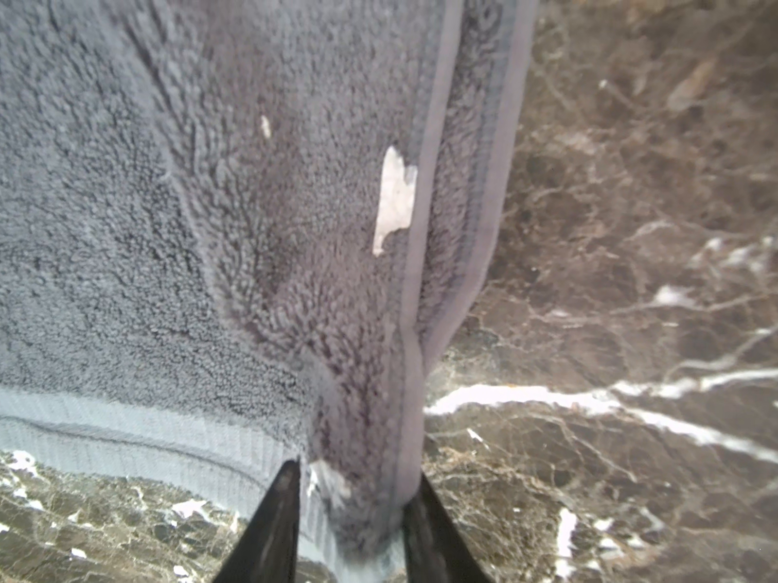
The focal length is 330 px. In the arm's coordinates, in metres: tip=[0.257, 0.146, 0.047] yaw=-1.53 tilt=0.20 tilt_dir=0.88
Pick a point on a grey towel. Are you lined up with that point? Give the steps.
Grey towel: pixel (63, 225)
Going straight down, the gripper lands at: (358, 393)
Error right in the picture ≈ -0.080 m
Error up in the picture ≈ 0.064 m
Picture right, in the arm's axes = (cos(yaw), sin(yaw)) = (cos(-1.53), sin(-1.53)) = (0.041, -0.999)
Picture up, in the arm's axes = (-sin(yaw), cos(yaw)) = (0.999, 0.041)
Move = error right × picture right + error up × picture up = -0.080 × (0.041, -0.999) + 0.064 × (0.999, 0.041) = (0.061, 0.083) m
Goal = tip + move = (0.257, 0.146) + (0.061, 0.083) = (0.318, 0.229) m
Distance to move = √(0.061² + 0.083²) = 0.103 m
Lined up (within 0.02 m)? 0.103 ≥ 0.02, so no
